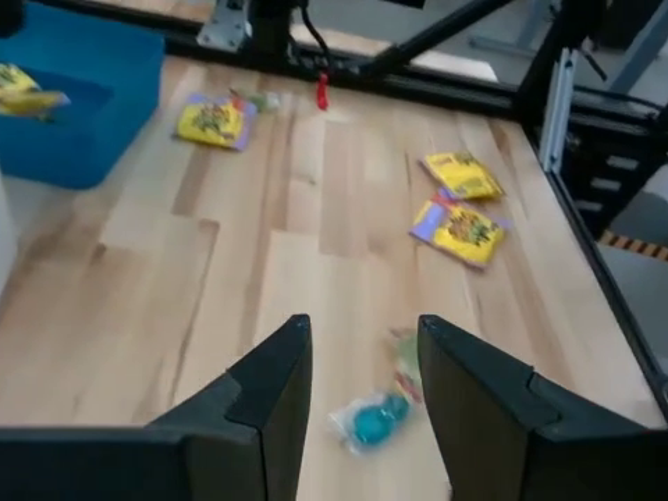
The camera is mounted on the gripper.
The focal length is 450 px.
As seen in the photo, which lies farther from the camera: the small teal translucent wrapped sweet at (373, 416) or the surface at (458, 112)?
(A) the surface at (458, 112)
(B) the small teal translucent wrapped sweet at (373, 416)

(A) the surface at (458, 112)

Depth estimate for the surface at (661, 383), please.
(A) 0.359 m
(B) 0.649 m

(A) 0.359 m

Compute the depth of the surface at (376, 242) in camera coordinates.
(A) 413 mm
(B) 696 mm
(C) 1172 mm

(A) 413 mm

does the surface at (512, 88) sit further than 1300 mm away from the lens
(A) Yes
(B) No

(B) No

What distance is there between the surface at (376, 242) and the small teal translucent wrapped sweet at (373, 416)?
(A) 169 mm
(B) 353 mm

(A) 169 mm

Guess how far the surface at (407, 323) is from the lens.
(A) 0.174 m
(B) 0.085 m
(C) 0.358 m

(C) 0.358 m

